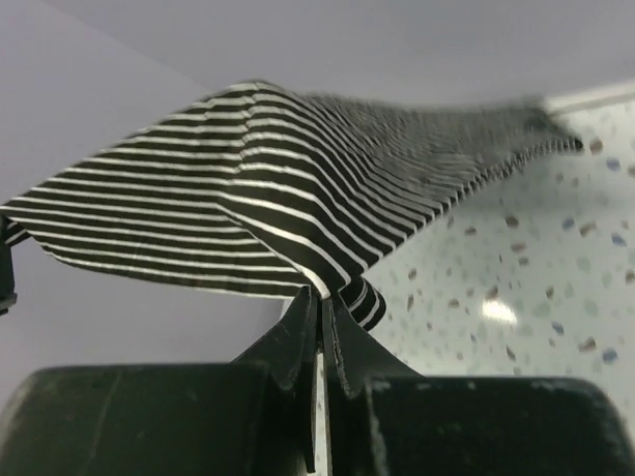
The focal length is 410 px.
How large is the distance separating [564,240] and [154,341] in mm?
712

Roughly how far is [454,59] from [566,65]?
0.133 meters

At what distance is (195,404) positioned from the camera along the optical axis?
0.104 ft

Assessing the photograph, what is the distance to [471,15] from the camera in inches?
17.79

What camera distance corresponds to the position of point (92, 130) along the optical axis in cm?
71.0

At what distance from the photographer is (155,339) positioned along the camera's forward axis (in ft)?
2.585

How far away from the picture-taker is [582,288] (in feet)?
1.498

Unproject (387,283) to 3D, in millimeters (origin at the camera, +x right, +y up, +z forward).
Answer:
(120, -76, 690)

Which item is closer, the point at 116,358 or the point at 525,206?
the point at 525,206

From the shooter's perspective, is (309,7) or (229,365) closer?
(229,365)

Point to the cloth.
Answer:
(243, 167)

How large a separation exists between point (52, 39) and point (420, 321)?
0.743 meters

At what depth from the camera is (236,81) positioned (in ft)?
2.486

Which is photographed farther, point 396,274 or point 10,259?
point 396,274

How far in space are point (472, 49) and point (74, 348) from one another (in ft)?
2.554

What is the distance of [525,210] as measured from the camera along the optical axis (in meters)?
0.534

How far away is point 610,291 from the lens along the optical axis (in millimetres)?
434

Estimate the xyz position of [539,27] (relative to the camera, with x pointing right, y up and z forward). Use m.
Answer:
(0.243, 0.232, 0.443)
